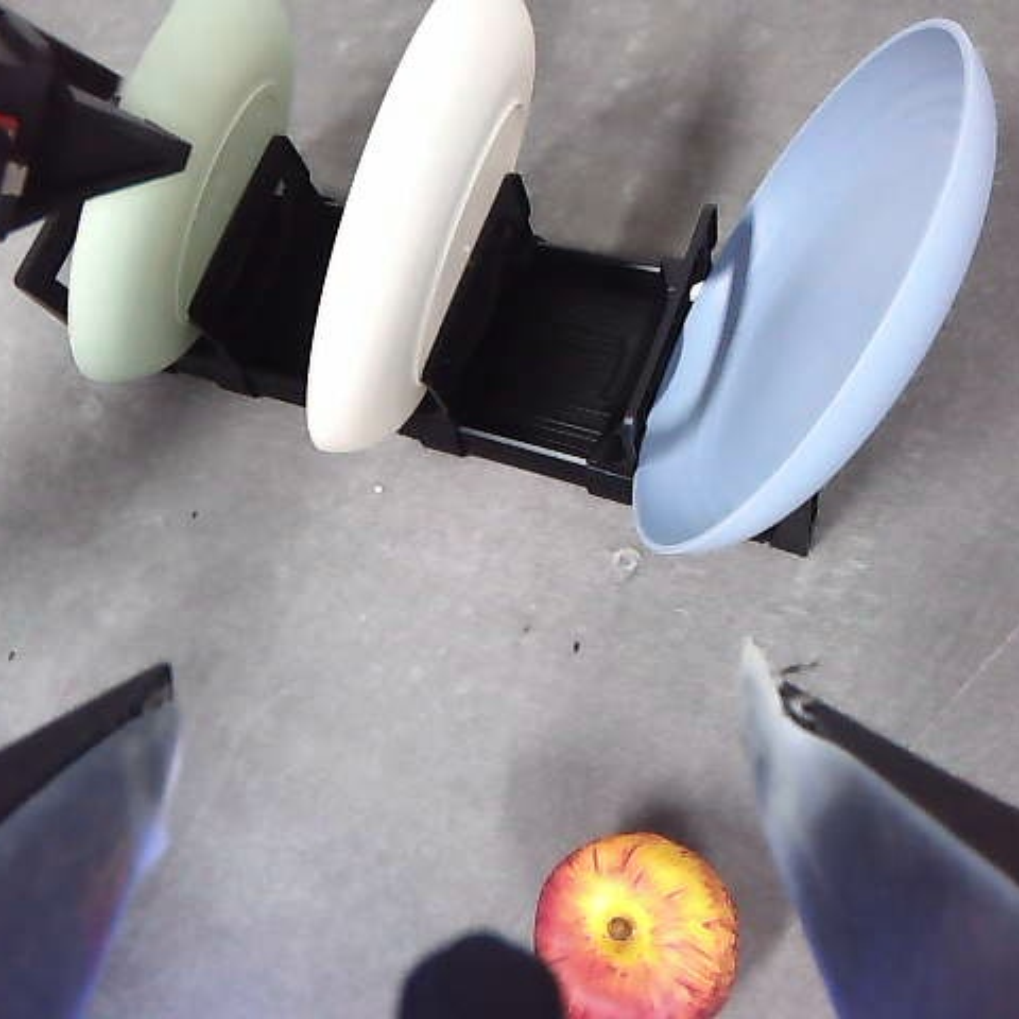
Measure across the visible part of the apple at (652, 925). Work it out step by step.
Physical size ≈ 6.9 cm
Edges: (536, 925), (737, 925)
Apparent size = 737 - 536 = 201 px
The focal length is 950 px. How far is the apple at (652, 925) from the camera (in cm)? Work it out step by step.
Distance from the camera = focal length × physical size / apparent size = 950 × 6.9 / 201 = 32.6 cm
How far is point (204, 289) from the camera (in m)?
0.465
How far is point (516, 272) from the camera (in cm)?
48.6
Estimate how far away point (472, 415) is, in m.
0.465
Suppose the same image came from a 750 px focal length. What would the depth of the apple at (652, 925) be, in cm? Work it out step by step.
Distance from the camera = focal length × physical size / apparent size = 750 × 6.9 / 201 = 25.7 cm
